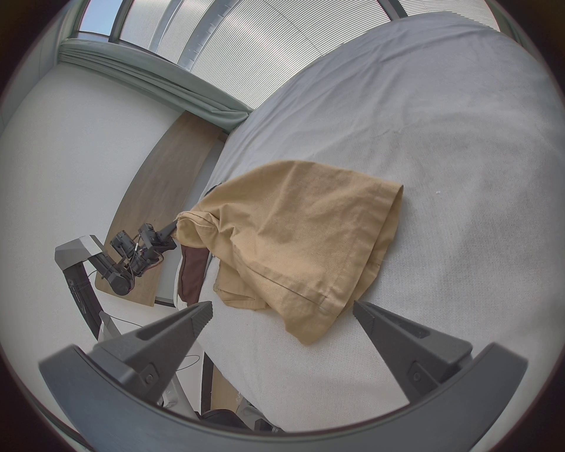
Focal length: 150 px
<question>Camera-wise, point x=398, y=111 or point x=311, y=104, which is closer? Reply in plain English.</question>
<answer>Out of point x=398, y=111 and point x=311, y=104, closest to the camera is point x=398, y=111.</answer>
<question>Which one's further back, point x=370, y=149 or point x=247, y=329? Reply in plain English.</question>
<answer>Comparing point x=247, y=329 and point x=370, y=149, the more distant object is point x=247, y=329.</answer>
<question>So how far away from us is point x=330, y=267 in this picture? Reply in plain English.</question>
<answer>Point x=330, y=267 has a depth from the camera of 14.7 cm.</answer>
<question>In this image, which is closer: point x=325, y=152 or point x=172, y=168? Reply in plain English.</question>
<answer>Comparing point x=325, y=152 and point x=172, y=168, the smaller distance from the camera belongs to point x=325, y=152.</answer>
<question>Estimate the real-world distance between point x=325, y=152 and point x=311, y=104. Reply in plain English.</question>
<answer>The direct distance between point x=325, y=152 and point x=311, y=104 works out to 25.7 cm.</answer>
